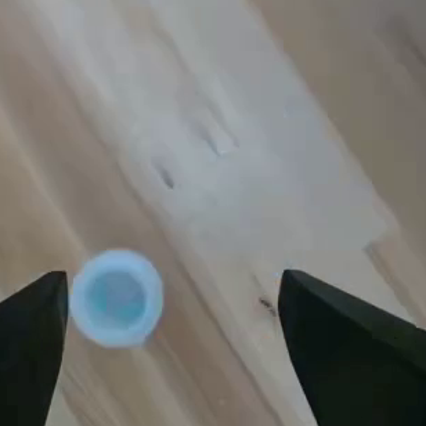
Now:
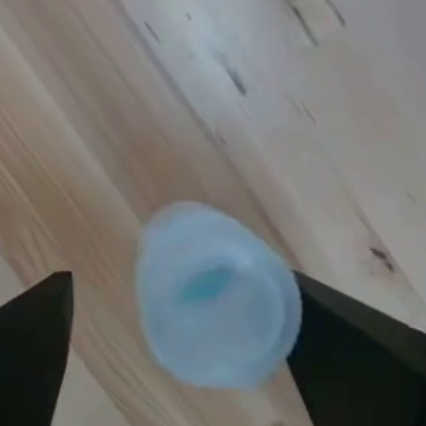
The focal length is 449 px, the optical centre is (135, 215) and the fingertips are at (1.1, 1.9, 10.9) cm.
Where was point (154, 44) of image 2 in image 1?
[113, 154]
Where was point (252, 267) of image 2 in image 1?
[139, 274]
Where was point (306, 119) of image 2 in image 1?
[215, 207]
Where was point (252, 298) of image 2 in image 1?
[135, 293]
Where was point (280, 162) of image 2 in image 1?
[196, 236]
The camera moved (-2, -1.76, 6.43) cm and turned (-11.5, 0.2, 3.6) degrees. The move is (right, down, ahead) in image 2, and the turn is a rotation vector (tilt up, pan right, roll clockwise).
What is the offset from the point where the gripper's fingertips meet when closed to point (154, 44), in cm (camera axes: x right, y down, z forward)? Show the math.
Match in image 1: (113, 154)
Lens distortion: small
With the camera's turn undone = (113, 154) rotated by (11.5, -0.2, -3.6) degrees = (103, 60)
Disparity in x = 103 - 154 = -51 px
Pixels from centre = 103 - 135 = -32 px
Depth = (focal length * move right - pixels from centre * move ahead) / disparity = (449 * (-2) - (-32) * 6.43) / (-51) = (-898 - (-205.76)) / (-51) = -692.24 / (-51) = 13.6 cm
Right of the camera = (x - centre x) * depth / focal length = (154 - 135) * 13.6 / 449 = 0.6 cm
Down from the camera = (y - centre y) * depth / focal length = (44 - 215) * 13.6 / 449 = -5.2 cm
Offset = (right, down, depth) - fingertips = (0.6, -5.2, 13.6) - (1.1, 1.9, 10.9) = (-0.5, -7.1, 2.7) cm
Would the fingertips close on that exact spot? no
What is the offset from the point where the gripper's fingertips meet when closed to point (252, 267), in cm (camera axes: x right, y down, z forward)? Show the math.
Match in image 1: (139, 274)
Lens distortion: small
With the camera's turn undone = (139, 274) rotated by (11.5, -0.2, -3.6) degrees = (138, 183)
Disparity in x = 138 - 252 = -114 px
Pixels from centre = 138 - 135 = 3 px
Depth = (focal length * move right - pixels from centre * move ahead) / disparity = (449 * (-2) - 3 * 6.43) / (-114) = (-898 - 19.29) / (-114) = -917.29 / (-114) = 8.0 cm
Right of the camera = (x - centre x) * depth / focal length = (252 - 135) * 8.0 / 449 = 2.1 cm
Down from the camera = (y - centre y) * depth / focal length = (267 - 215) * 8.0 / 449 = 0.9 cm
Offset = (right, down, depth) - fingertips = (2.1, 0.9, 8.0) - (1.1, 1.9, 10.9) = (1.0, -1.0, -2.9) cm
Would the fingertips close on that exact spot? no
